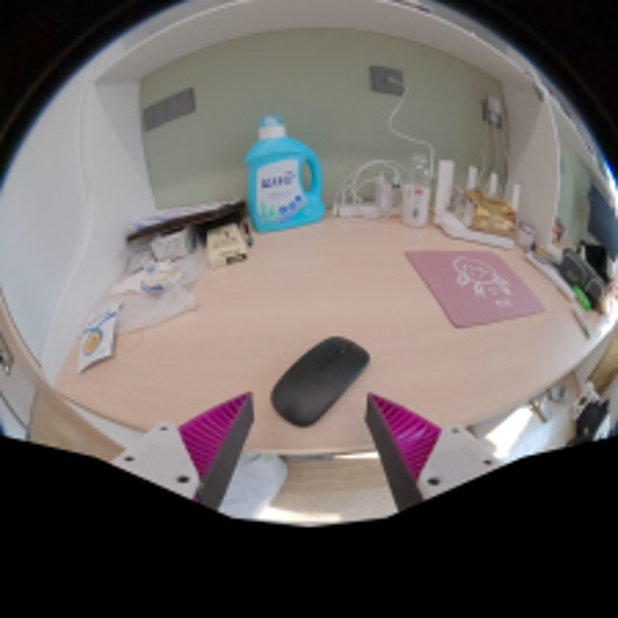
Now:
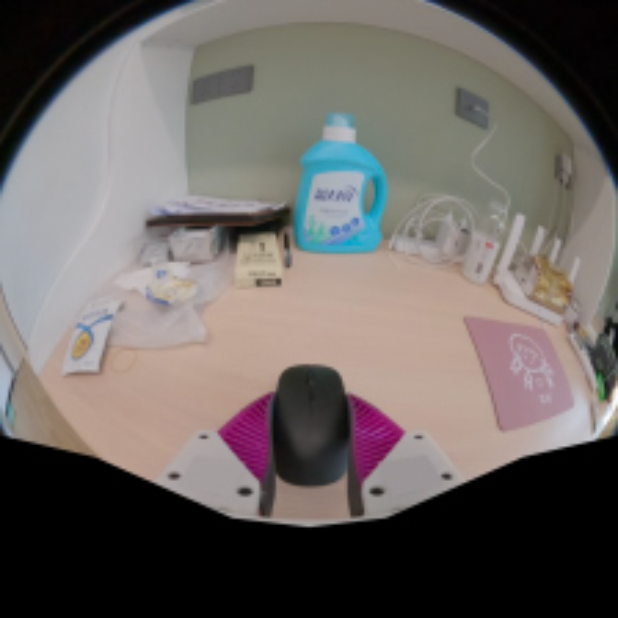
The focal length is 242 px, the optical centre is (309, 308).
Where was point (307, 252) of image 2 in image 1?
[264, 232]
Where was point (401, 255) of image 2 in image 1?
[344, 218]
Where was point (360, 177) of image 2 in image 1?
[294, 163]
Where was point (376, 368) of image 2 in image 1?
[329, 296]
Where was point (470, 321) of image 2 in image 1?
[411, 255]
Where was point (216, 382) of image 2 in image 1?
[209, 331]
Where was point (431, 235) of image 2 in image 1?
[369, 197]
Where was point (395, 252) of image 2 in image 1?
[339, 217]
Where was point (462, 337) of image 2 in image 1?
[403, 266]
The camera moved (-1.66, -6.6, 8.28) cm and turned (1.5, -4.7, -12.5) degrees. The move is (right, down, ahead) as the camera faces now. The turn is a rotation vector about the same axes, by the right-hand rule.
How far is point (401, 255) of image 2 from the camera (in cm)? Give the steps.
In image 1: (344, 218)
Lens distortion: too large to triangulate
Depth by eye: about 49.3 cm
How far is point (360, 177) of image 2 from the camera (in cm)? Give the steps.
In image 1: (294, 163)
Lens distortion: too large to triangulate
Depth by eye: about 37.7 cm
